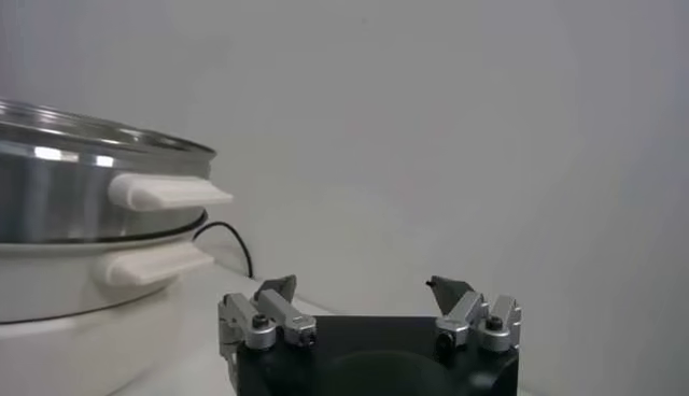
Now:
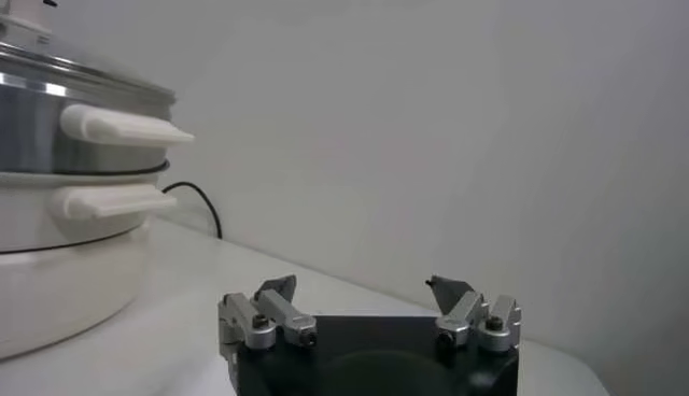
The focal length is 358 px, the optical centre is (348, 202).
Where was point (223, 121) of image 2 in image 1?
[257, 161]
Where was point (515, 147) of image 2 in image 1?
[560, 197]
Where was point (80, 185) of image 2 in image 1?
[122, 250]
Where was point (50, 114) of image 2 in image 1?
[98, 185]
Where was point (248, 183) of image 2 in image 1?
[280, 223]
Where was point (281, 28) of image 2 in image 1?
[317, 72]
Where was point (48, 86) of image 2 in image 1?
[99, 158]
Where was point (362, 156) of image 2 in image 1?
[396, 201]
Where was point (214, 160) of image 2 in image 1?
[248, 200]
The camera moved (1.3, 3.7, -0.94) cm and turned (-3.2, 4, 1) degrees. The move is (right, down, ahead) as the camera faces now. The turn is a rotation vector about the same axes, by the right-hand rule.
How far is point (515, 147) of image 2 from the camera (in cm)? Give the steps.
In image 1: (560, 197)
Lens distortion: small
With the camera's turn undone = (560, 197) rotated by (3.2, -4, -1) degrees = (528, 174)
Shift in y = 174 - 147 = 27 px
Pixels from centre = 174 - 202 = -28 px
Depth = (focal length * move down - pixels from centre * move ahead) / shift = (358 * 3.7 - (-28) * (-0.94)) / 27 = (1324.6 - 26.32) / 27 = 1298.28 / 27 = 48.1 cm
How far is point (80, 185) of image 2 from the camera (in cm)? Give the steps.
In image 1: (122, 250)
Lens distortion: small
With the camera's turn undone = (122, 250) rotated by (3.2, -4, -1) degrees = (88, 236)
Shift in y = 236 - 185 = 51 px
Pixels from centre = 236 - 202 = 34 px
Depth = (focal length * move down - pixels from centre * move ahead) / shift = (358 * 3.7 - 34 * (-0.94)) / 51 = (1324.6 - (-31.96)) / 51 = 1356.56 / 51 = 26.6 cm
